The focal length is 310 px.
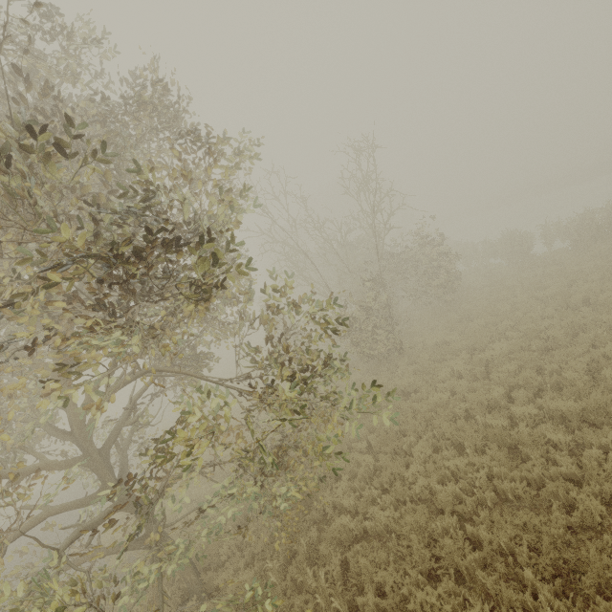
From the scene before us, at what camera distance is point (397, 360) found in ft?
46.6

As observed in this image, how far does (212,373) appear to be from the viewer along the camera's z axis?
2755 centimetres

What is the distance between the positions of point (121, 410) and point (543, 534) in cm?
3494

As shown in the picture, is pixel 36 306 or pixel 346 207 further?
pixel 346 207

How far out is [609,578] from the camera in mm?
4711

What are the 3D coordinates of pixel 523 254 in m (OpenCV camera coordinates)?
(13.85, -3.26, 19.48)

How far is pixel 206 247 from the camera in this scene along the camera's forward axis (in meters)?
3.13

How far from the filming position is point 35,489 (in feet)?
67.1

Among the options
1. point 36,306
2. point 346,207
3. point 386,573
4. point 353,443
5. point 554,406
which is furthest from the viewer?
point 346,207

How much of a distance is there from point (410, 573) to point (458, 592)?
80 cm

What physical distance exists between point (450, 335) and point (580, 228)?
1092 cm

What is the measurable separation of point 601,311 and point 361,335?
8.32 metres

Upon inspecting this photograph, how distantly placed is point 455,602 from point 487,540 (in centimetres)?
116

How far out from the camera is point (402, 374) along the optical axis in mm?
13180

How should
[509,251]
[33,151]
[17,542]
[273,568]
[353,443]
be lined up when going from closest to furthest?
1. [33,151]
2. [273,568]
3. [353,443]
4. [17,542]
5. [509,251]

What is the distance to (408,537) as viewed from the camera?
6258mm

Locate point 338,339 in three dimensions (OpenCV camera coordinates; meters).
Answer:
(1.64, 1.74, 15.68)

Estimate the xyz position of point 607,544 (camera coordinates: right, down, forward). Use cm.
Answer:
(492, 389, 499)

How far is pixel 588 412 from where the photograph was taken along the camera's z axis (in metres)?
7.09

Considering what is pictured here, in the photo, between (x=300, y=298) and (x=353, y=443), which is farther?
(x=353, y=443)

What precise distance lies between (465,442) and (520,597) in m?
3.46

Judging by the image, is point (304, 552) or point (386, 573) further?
point (304, 552)

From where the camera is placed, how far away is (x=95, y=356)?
3.14 metres
